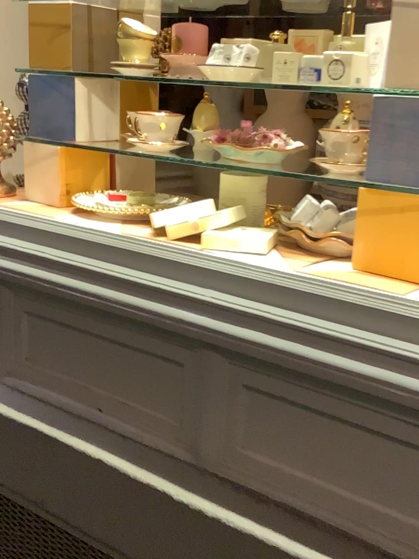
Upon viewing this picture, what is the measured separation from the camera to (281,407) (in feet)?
3.78

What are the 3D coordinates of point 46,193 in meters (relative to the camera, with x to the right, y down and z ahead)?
(-0.38, -0.20, 1.81)

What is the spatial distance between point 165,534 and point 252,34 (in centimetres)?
98

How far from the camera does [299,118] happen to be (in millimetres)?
2069

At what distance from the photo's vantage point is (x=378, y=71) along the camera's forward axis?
134cm

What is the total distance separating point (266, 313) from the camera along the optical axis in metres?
1.14

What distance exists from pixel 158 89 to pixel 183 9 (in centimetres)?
24

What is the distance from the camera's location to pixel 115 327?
135 cm

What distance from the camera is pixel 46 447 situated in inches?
55.0

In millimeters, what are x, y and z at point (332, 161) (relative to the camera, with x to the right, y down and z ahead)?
(297, -286, 1857)

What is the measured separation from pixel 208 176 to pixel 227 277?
3.17ft

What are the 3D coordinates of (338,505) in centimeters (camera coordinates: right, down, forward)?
(19, 33, 111)

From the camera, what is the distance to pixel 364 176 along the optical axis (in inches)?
50.7

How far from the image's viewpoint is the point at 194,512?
3.88ft

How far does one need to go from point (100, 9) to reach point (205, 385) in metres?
0.89

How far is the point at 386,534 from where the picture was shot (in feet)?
3.47
